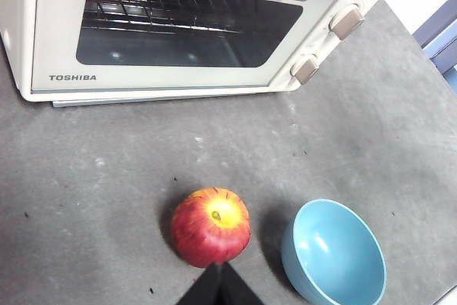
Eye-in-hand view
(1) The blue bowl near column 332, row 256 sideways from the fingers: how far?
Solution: 13.5cm to the right
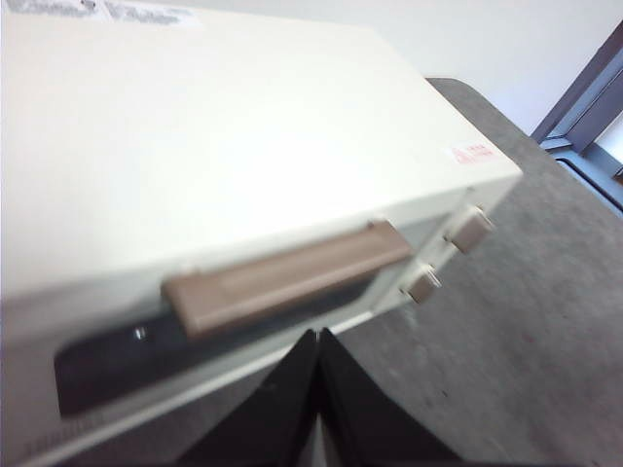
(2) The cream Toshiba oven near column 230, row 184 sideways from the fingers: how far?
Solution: 4.4cm to the left
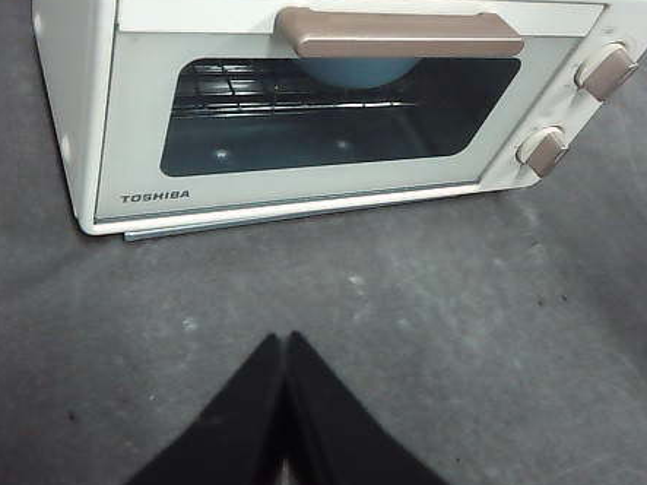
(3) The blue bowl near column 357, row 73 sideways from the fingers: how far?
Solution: 3.9cm to the right
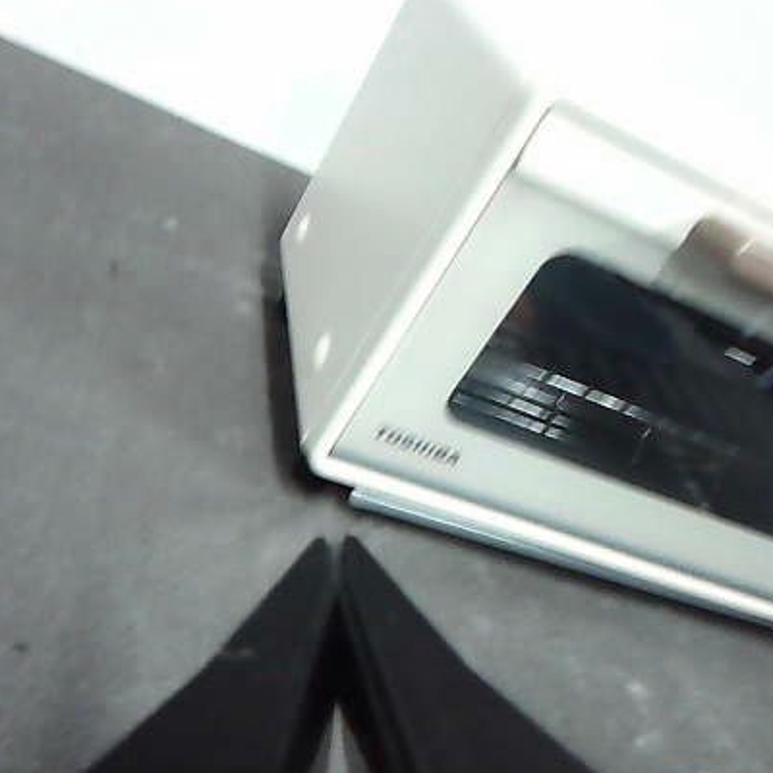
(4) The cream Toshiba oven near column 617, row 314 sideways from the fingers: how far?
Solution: 10.9cm to the right
